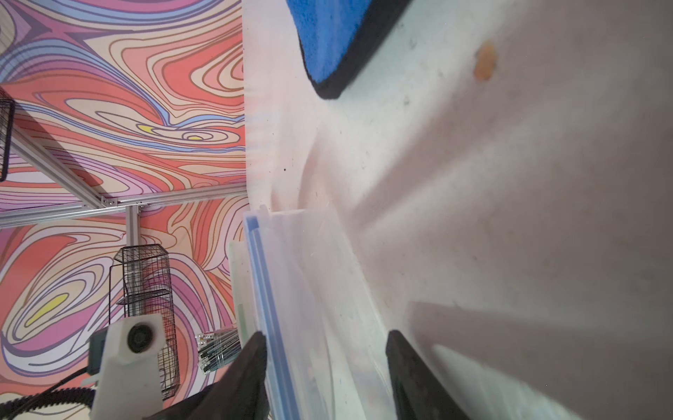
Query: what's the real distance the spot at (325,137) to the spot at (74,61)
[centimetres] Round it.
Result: 55 centimetres
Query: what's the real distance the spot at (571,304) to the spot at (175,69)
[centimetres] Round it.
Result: 61 centimetres
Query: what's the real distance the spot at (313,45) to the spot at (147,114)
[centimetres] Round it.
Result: 59 centimetres
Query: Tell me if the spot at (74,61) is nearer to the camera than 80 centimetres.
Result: yes
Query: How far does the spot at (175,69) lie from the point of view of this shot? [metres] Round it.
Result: 0.47 metres
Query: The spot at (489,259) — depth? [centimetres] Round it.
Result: 6 centimetres
